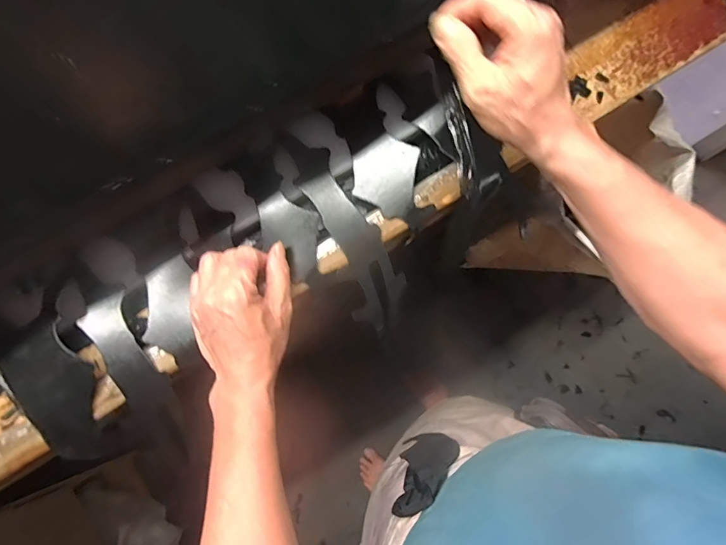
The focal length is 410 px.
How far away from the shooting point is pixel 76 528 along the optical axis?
83.0 cm

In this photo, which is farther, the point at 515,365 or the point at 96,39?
the point at 515,365

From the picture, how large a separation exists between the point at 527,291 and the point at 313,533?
96.8cm

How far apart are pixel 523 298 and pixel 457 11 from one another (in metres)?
1.154

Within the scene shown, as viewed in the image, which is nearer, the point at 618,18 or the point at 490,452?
the point at 490,452

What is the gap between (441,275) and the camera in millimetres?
1328

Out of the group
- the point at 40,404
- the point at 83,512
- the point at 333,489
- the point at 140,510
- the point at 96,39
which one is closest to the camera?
the point at 40,404

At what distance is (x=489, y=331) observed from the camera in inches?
52.27

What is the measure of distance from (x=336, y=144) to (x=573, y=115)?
217 mm

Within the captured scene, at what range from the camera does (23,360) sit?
35.9cm

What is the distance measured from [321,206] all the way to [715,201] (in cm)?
165.5

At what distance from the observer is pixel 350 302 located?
42.0cm

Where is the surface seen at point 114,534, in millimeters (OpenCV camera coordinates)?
(-573, 603, 915)

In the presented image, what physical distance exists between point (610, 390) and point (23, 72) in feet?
4.898

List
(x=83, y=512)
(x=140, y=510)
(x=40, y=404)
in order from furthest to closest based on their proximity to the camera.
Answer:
(x=140, y=510)
(x=83, y=512)
(x=40, y=404)

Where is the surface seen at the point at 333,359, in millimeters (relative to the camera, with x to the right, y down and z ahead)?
(-98, 278, 1313)

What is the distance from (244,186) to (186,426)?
0.245 meters

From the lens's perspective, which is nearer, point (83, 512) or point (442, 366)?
point (83, 512)

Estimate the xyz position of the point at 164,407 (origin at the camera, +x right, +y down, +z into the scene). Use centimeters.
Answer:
(-19.3, 13.0, 38.7)

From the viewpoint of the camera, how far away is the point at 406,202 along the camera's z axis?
422 mm

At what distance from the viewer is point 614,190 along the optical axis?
31.3 cm

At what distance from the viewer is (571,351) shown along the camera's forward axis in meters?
1.307

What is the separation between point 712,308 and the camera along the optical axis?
31.1 cm
